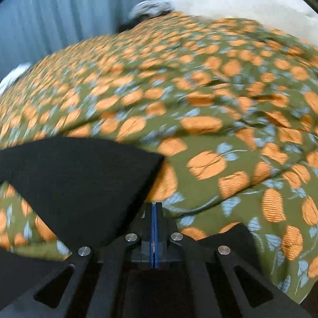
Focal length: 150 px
Is the bed cover at [248, 122] or is pixel [252, 250] the farther one from the camera?
(A) the bed cover at [248, 122]
(B) pixel [252, 250]
Answer: A
In this picture, how far from the camera is pixel [62, 175]?
(A) 15 centimetres
(B) 33 centimetres
Answer: A
Looking at this photo, what's the depth of the pants at [72, 183]?
(A) 14 centimetres
(B) 48 centimetres
(C) 22 centimetres
(D) 32 centimetres
Answer: A
